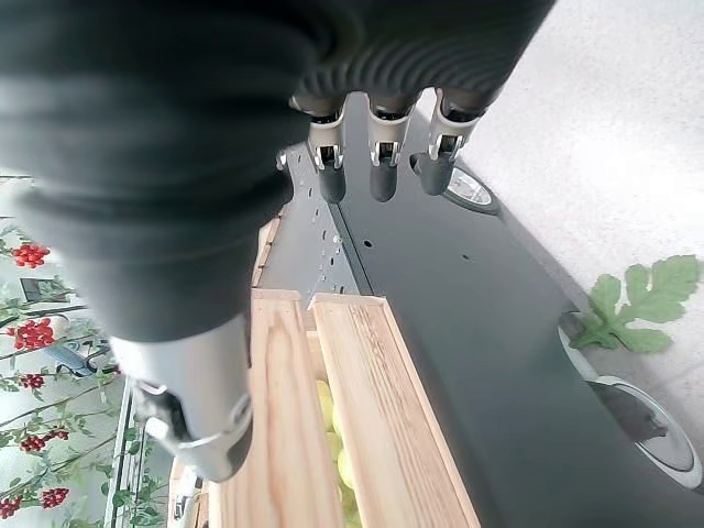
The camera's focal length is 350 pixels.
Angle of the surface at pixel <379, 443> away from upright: 5 degrees
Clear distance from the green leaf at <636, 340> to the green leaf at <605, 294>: 0.018 meters
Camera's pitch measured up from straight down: 62 degrees
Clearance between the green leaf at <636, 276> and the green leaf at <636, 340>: 0.033 meters
